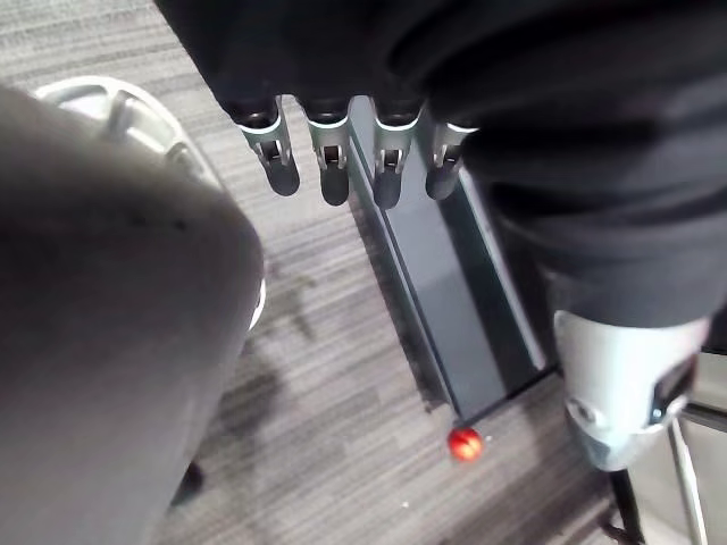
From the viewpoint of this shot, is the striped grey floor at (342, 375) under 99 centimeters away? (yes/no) Yes.
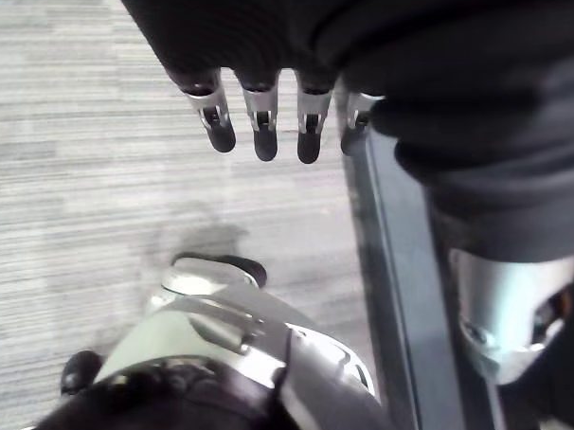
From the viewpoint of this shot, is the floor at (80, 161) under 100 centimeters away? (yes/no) Yes.
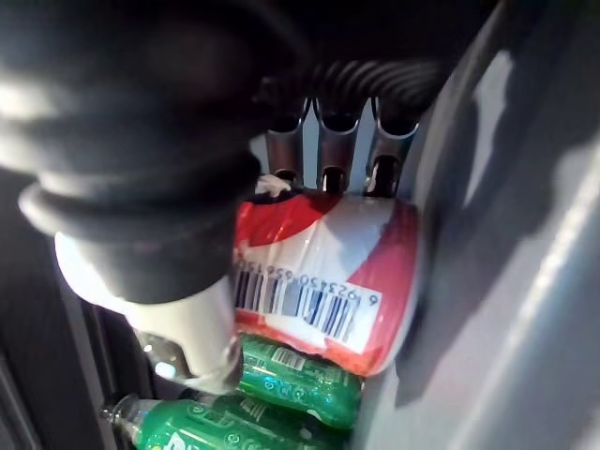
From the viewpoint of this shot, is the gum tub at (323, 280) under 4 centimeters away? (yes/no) No.
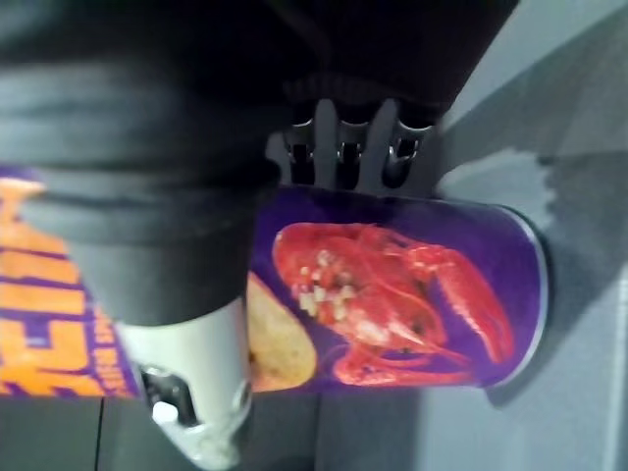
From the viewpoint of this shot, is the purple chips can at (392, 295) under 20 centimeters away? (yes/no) Yes.
